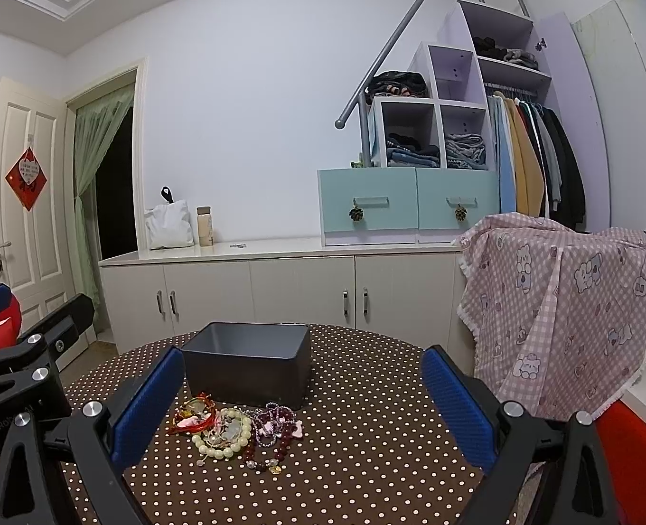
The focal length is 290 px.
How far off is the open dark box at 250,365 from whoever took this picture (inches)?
approximately 11.4 in
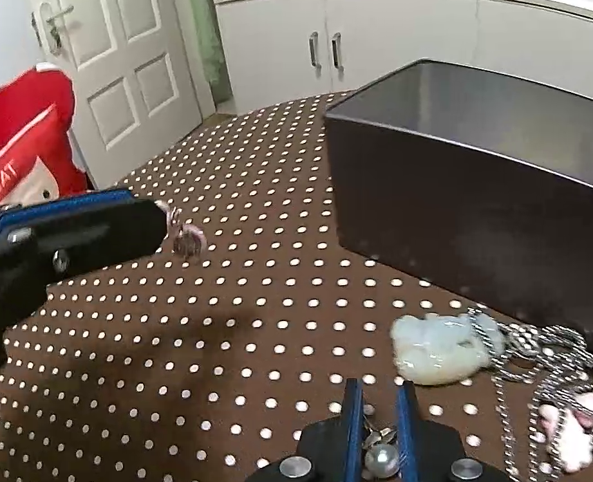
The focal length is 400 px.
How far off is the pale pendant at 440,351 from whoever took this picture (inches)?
approximately 5.1 in
